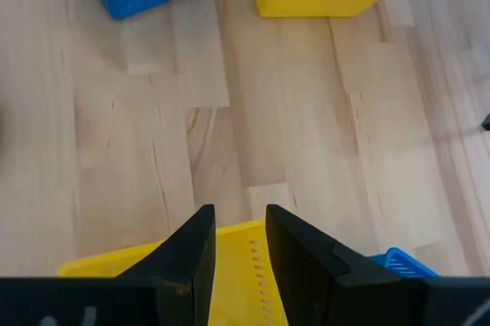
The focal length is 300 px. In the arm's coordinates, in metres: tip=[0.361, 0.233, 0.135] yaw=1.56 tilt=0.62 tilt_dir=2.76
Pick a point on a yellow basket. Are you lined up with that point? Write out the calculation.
Yellow basket: at (245, 266)
Going straight down, the gripper lands at: (186, 222)
Offset right in the image ≈ 0.051 m
Offset up in the image ≈ -0.037 m
Image right, in the arm's axes = (cos(yaw), sin(yaw)) = (cos(1.56), sin(1.56)) = (0.011, 1.000)
Image up, in the arm's axes = (-sin(yaw), cos(yaw)) = (-1.000, 0.011)
Move = offset right · image right + offset up · image up = 0.051 · (0.011, 1.000) + (-0.037) · (-1.000, 0.011) = (0.038, 0.051) m
New position = tip + move = (0.361, 0.233) + (0.038, 0.051) = (0.399, 0.284) m
Distance to move = √(0.038² + 0.051²) = 0.064 m
Lined up (within 0.02 m)? 0.064 ≥ 0.02, so no
